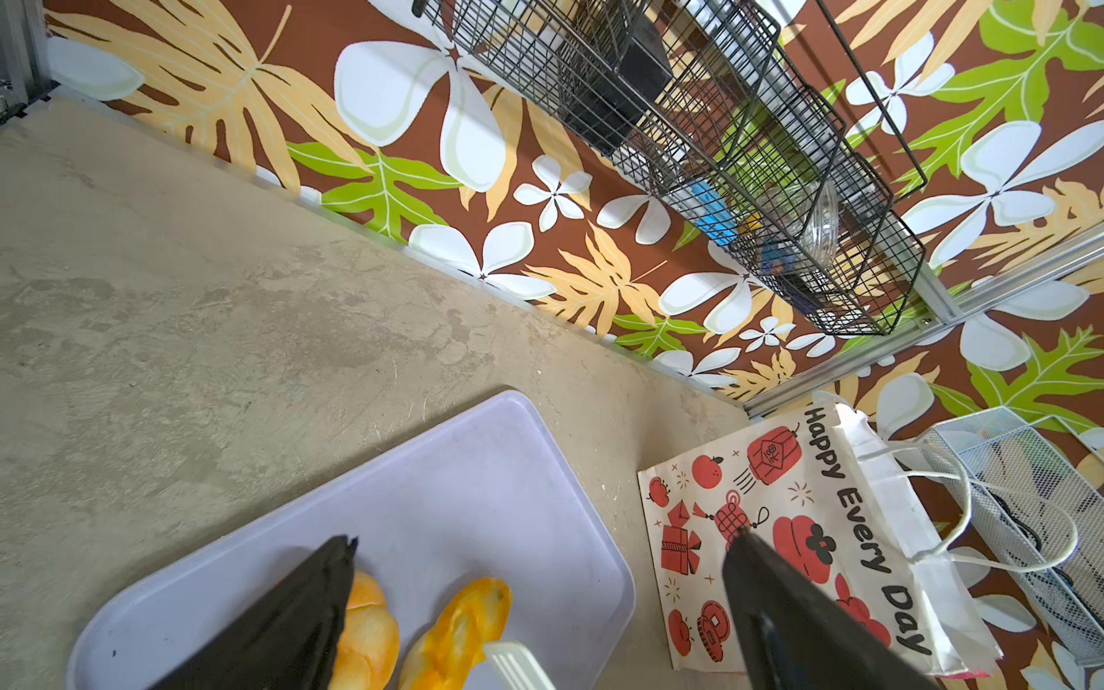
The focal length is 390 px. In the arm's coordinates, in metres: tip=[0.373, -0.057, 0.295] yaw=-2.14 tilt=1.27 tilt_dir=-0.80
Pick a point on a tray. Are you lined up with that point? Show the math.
Tray: pixel (469, 504)
Going straight down, the gripper lands at: (308, 654)
Gap right in the picture ≈ 0.102 m
Gap up in the picture ≈ 0.115 m
Picture right, in the arm's axes = (cos(yaw), sin(yaw)) = (cos(-2.14), sin(-2.14)) = (-0.539, -0.842)
Picture up, in the arm's axes = (-sin(yaw), cos(yaw)) = (0.842, -0.539)
Move = gap right × picture right + gap up × picture up = 0.102 × (-0.539, -0.842) + 0.115 × (0.842, -0.539) = (0.042, -0.148) m
Goal = tip + move = (0.373, -0.057) + (0.042, -0.148) = (0.415, -0.205) m
Length of the move = √(0.042² + (-0.148)²) = 0.154 m
Lined up (within 0.02 m)? 0.154 ≥ 0.02, so no
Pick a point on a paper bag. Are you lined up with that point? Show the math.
Paper bag: pixel (776, 480)
Going straight down, the gripper lands at: (308, 654)
Gap right in the picture ≈ 0.353 m
Gap up in the picture ≈ 0.136 m
Picture right, in the arm's axes = (cos(yaw), sin(yaw)) = (cos(-2.14), sin(-2.14)) = (-0.539, -0.842)
Picture up, in the arm's axes = (-sin(yaw), cos(yaw)) = (0.842, -0.539)
Move = gap right × picture right + gap up × picture up = 0.353 × (-0.539, -0.842) + 0.136 × (0.842, -0.539) = (-0.076, -0.371) m
Goal = tip + move = (0.373, -0.057) + (-0.076, -0.371) = (0.297, -0.428) m
Length of the move = √((-0.076)² + (-0.371)²) = 0.379 m
Lined up (within 0.02 m)? 0.379 ≥ 0.02, so no
